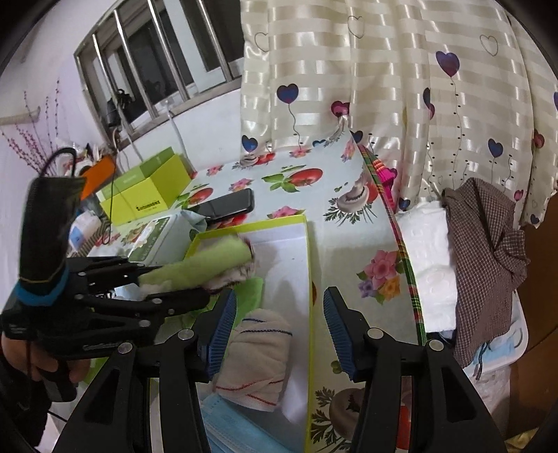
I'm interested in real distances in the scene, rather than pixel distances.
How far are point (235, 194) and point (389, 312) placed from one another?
32.9cm

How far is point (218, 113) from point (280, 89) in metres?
0.20

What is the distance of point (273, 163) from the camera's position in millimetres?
488

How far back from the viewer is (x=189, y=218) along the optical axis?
29.8 centimetres

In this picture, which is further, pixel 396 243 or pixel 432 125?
pixel 432 125

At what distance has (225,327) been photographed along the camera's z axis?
0.09 m

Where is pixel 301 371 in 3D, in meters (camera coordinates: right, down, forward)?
(0.019, 0.111, 0.151)

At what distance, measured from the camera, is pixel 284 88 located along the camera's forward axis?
1.162ft

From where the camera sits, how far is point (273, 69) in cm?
32.2

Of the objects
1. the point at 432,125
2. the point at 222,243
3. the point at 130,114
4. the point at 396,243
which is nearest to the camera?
the point at 396,243

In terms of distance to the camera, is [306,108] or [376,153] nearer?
[306,108]

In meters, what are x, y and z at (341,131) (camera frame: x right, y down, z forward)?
(0.137, -0.229, 0.413)

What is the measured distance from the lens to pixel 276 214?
1.085 ft

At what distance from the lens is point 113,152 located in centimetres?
57.5

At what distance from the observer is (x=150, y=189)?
439 mm

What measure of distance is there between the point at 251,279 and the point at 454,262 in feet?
1.23

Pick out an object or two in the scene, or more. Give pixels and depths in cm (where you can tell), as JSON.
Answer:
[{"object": "towel", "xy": [209, 265], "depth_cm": 19.0}, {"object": "blue mask", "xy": [238, 429]}, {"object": "checked cloth", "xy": [488, 251]}, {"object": "green cloth", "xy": [251, 292], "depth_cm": 21.5}]

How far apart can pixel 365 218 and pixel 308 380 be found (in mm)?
187
